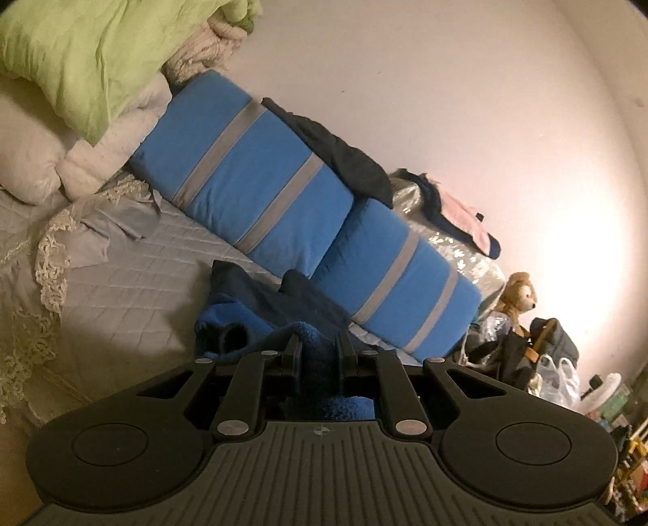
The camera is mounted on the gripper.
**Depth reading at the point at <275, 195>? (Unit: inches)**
Around 28.9 inches.

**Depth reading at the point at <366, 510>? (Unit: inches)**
Around 1.6 inches.

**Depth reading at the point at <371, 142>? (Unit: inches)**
Around 42.3 inches.

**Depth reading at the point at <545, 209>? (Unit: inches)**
Around 48.7 inches.

